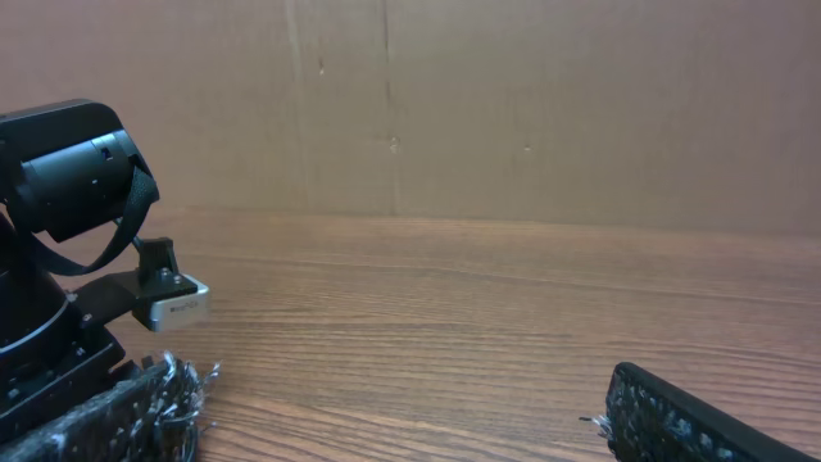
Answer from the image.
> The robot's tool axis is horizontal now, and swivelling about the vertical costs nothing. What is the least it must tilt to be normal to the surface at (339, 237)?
90°.
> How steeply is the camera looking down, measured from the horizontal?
25°.
